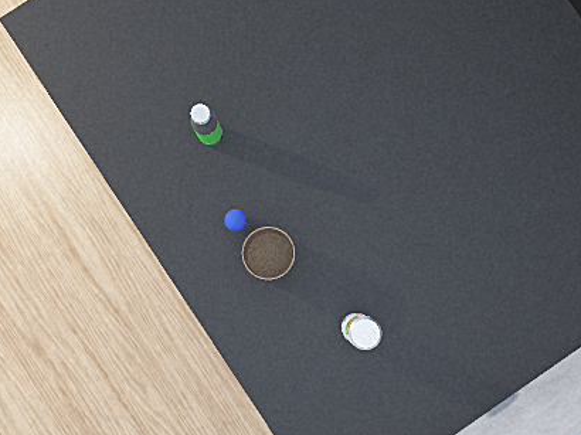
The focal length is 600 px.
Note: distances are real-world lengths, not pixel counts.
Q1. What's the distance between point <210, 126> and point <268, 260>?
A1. 26 centimetres

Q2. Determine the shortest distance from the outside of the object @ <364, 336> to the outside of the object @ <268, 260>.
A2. 13 centimetres

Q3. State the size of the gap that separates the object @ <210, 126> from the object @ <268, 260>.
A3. 18 centimetres

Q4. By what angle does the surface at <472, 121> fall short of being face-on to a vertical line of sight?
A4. 0 deg

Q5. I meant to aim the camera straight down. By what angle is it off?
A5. 6 deg

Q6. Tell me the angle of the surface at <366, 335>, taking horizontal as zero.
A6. 0 deg

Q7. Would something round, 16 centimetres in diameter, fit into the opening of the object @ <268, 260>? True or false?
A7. false

